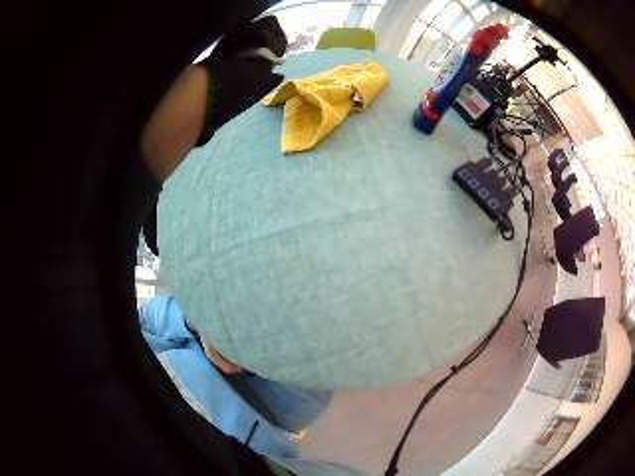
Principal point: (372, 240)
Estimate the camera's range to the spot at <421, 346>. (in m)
0.142 metres
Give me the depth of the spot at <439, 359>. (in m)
0.140 metres
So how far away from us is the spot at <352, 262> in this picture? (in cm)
15.1 centimetres
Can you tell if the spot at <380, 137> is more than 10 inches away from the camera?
Nope
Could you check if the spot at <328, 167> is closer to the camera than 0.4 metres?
Yep
